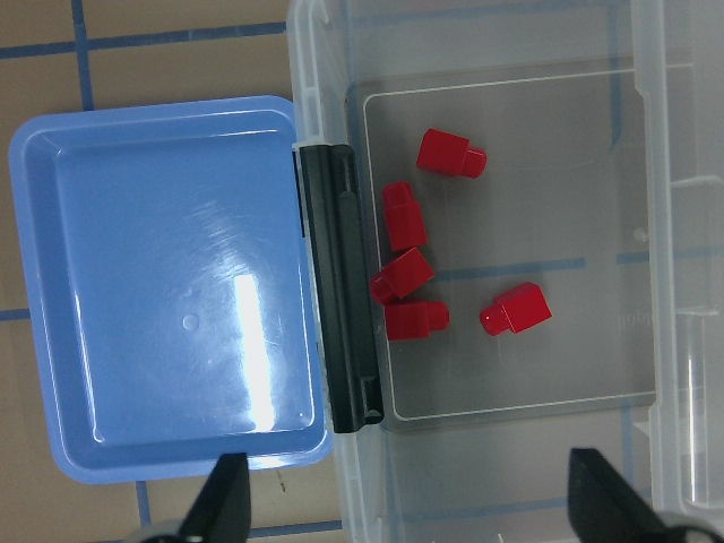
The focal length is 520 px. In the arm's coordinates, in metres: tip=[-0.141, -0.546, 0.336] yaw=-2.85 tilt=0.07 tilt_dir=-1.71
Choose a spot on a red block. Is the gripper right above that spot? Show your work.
Red block: pixel (518, 308)
Going straight down, the gripper lands at: (379, 350)
Gap right in the picture ~ 0.129 m
Gap up in the picture ~ 0.008 m
Picture right, in the arm's axes = (cos(yaw), sin(yaw)) = (cos(-2.85), sin(-2.85)) = (-0.958, -0.287)
Picture up, in the arm's axes = (-sin(yaw), cos(yaw)) = (0.287, -0.958)
Move = gap right * picture right + gap up * picture up = 0.129 * (-0.958, -0.287) + 0.008 * (0.287, -0.958) = (-0.121, -0.045) m
New position = tip + move = (-0.141, -0.546) + (-0.121, -0.045) = (-0.262, -0.591) m
Length of the move = sqrt((-0.121)**2 + (-0.045)**2) = 0.129 m
Lined up (within 0.02 m)? 0.129 >= 0.02, so no
